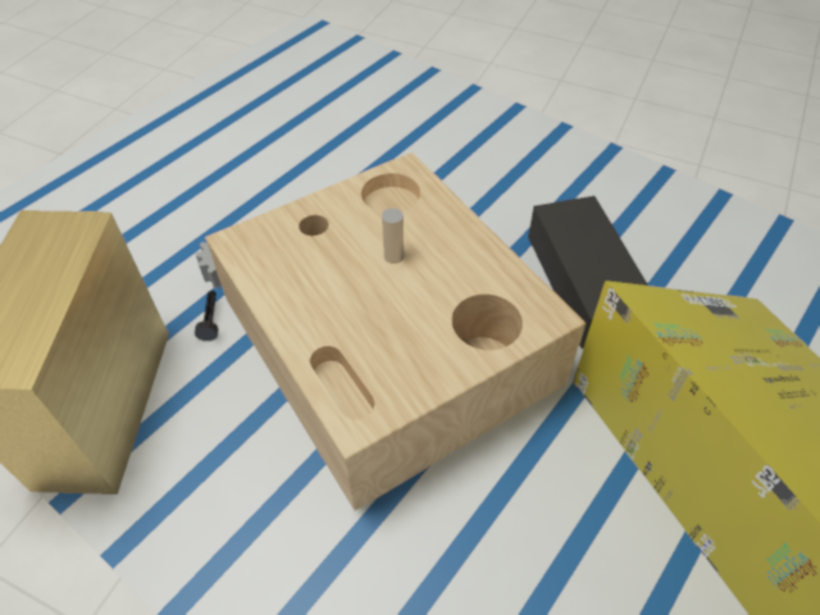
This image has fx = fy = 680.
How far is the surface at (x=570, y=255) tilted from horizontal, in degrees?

0

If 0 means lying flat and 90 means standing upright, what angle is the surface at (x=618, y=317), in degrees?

90

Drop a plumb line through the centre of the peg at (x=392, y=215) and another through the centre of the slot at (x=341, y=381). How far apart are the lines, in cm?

7

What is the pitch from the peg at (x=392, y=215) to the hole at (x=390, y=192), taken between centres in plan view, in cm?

5

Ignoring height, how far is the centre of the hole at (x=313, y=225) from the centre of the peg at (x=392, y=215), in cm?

5

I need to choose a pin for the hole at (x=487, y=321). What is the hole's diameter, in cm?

3

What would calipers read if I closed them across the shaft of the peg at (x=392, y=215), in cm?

1

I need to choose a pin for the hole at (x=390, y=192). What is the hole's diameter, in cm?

3

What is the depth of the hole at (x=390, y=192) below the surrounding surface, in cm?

1

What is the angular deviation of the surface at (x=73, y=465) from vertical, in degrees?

0

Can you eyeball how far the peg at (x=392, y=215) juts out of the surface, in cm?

3

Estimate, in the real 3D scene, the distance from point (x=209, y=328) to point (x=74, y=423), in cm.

9

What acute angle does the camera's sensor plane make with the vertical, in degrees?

51

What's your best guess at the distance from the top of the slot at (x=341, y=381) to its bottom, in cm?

1

